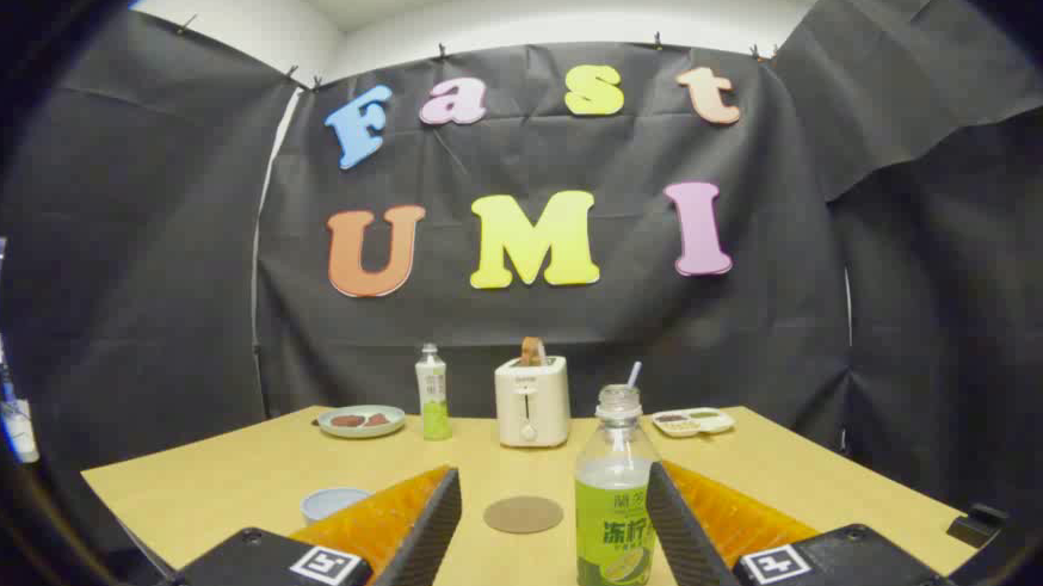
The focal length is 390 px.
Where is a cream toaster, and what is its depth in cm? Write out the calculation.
Position in the image: (532, 400)
Edges: (497, 404), (568, 400)
Apparent size = sqrt((568 - 497)^2 + (404 - 400)^2) = 71 px
True size ≈ 13.0 cm
Distance from the camera = focal length * true size / apparent size = 390 * 13.0 / 71 = 71.4 cm
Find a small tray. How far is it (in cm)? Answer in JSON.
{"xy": [692, 423], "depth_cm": 72.8}
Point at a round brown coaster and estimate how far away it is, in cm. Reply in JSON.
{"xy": [522, 516], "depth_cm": 40.2}
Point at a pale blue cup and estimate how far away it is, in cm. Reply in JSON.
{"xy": [332, 503], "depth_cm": 25.4}
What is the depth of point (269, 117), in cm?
90.9
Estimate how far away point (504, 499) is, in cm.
45.1
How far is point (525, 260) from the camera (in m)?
0.991
